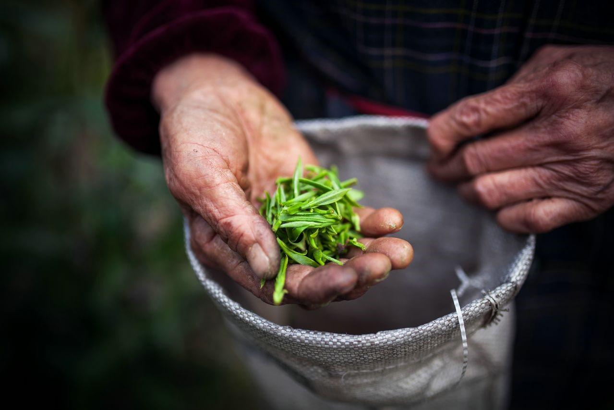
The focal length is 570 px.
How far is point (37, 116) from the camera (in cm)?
57.6
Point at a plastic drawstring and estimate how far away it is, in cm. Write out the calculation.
Pixel: (462, 334)
Edges: (455, 290), (460, 381)
Span in the image = sqrt((460 - 455)**2 + (381 - 290)**2) = 91 px
True span ~ 5.1 cm
Depth = focal length * true span / span in the image = 570 * 5.1 / 91 = 31.9 cm
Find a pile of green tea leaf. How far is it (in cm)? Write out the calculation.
Pixel: (311, 218)
Edges: (279, 304), (333, 166)
Span in the image = sqrt((333 - 279)**2 + (304 - 166)**2) = 148 px
True span ~ 9.2 cm
Depth = focal length * true span / span in the image = 570 * 9.2 / 148 = 35.4 cm
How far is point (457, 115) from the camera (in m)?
0.379
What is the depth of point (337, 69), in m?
0.455
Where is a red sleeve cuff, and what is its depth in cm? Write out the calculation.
Pixel: (174, 46)
Edges: (106, 105), (262, 26)
Span in the image = sqrt((262 - 106)**2 + (105 - 26)**2) = 175 px
True span ~ 13.0 cm
Depth = focal length * true span / span in the image = 570 * 13.0 / 175 = 42.3 cm
